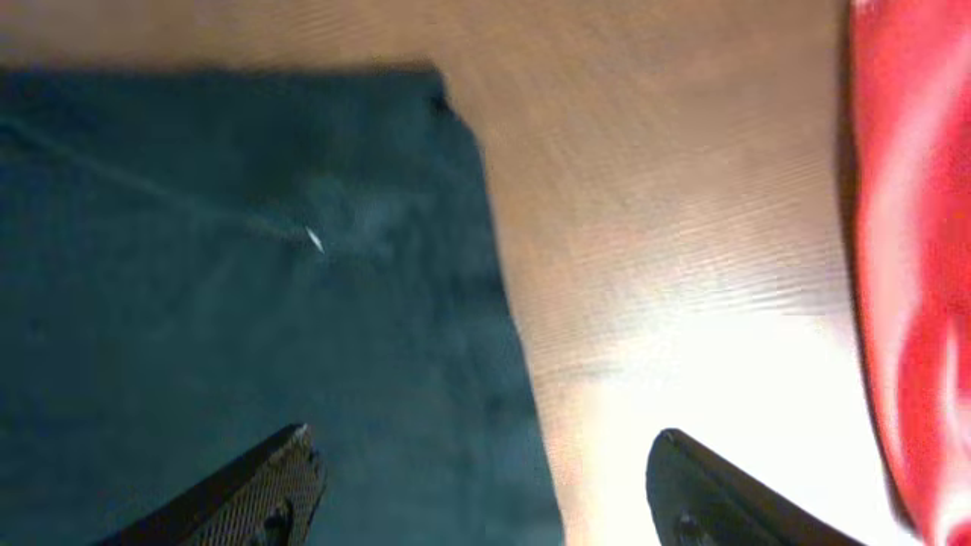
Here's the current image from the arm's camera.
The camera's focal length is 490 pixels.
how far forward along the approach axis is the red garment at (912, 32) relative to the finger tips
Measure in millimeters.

Estimated 162 mm.

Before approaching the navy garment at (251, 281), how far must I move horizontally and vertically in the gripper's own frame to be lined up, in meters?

Move the gripper 0.115 m to the left and 0.035 m down.

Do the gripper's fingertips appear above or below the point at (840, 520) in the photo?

The gripper's fingertips appear above the point at (840, 520) in the photo.

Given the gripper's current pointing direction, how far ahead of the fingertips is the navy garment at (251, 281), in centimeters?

Around 14.7 cm forward.

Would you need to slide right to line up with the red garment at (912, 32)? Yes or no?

Yes.

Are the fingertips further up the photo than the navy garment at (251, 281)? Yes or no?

No.

